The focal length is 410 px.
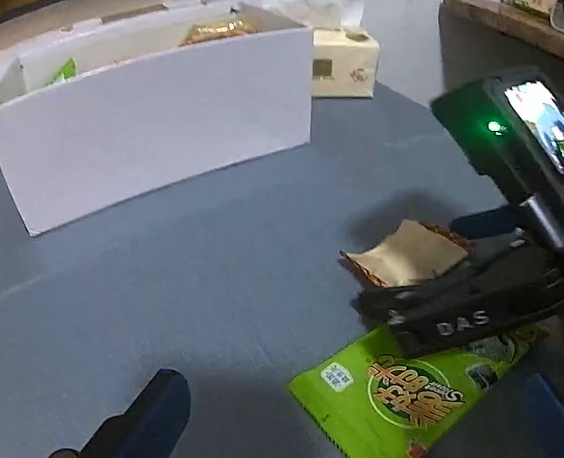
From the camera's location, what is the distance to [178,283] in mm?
268

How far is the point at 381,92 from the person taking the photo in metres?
0.517

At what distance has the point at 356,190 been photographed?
1.125 ft

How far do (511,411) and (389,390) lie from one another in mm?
74

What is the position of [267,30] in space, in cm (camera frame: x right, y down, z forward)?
(-2.4, -21.9, 41.3)

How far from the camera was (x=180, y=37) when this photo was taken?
0.464 meters

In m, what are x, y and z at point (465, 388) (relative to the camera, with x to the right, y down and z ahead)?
(0.092, 0.082, 0.181)

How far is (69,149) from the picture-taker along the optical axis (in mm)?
289

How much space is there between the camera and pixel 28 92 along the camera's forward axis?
406 millimetres

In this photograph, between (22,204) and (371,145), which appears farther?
(371,145)

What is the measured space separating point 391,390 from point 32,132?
0.996ft

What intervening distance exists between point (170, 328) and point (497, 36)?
0.934 meters

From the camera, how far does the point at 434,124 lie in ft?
1.461

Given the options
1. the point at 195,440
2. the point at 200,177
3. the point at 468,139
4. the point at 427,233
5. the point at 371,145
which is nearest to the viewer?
the point at 468,139

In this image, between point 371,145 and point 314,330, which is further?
point 371,145

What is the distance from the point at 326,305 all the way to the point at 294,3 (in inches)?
14.65

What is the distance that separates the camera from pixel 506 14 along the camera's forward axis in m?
0.567

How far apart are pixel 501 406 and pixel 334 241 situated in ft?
0.534

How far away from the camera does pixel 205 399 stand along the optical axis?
20.4 cm

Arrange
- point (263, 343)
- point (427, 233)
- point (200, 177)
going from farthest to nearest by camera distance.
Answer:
point (200, 177) > point (427, 233) > point (263, 343)

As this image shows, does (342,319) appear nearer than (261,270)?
Yes

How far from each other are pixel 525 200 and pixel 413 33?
0.684m

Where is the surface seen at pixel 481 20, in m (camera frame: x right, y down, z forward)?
(0.339, -0.389, 0.601)
